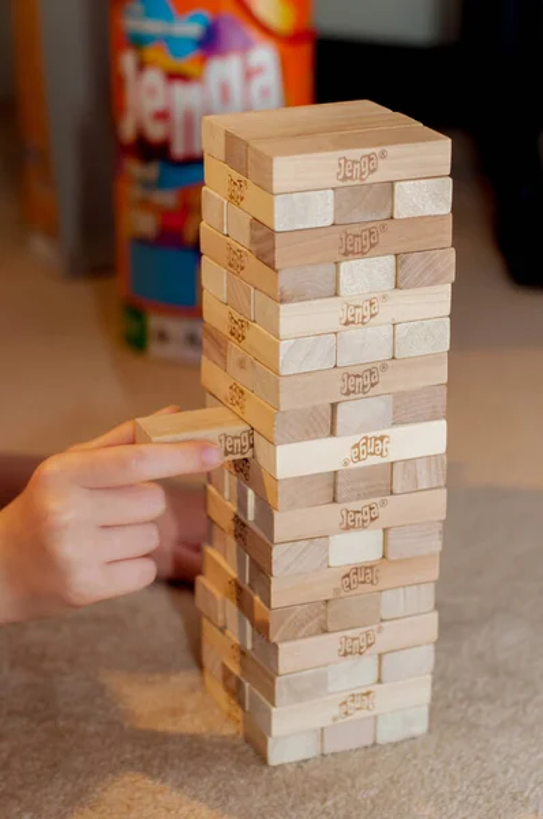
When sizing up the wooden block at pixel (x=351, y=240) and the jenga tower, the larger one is the jenga tower.
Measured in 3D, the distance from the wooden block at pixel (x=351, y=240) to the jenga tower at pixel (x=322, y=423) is 8 centimeters.
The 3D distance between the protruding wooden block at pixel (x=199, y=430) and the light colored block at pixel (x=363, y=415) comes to 7 centimeters.
